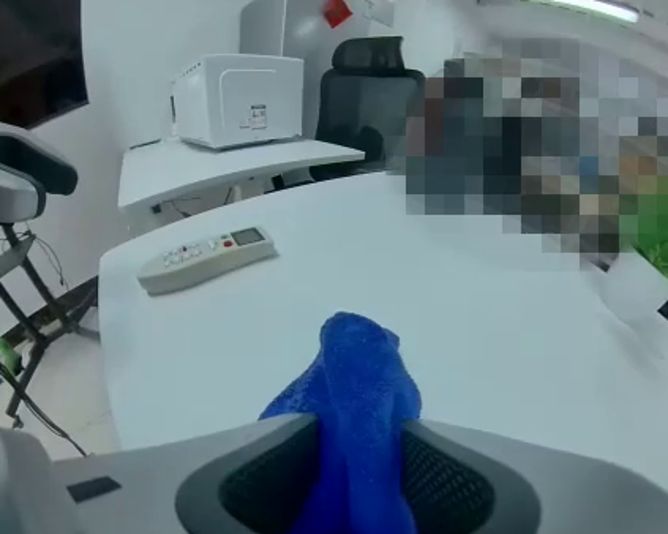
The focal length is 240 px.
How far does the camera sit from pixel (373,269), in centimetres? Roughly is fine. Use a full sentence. Relative to the camera, pixel (373,269) sits at a depth of 24 centimetres.
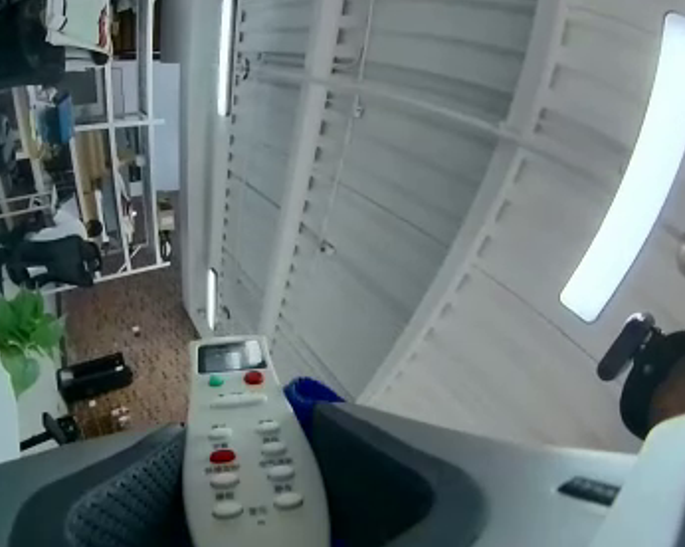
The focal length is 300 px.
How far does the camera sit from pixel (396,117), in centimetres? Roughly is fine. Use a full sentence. Relative to the camera, pixel (396,117) sits at a depth of 194 centimetres.
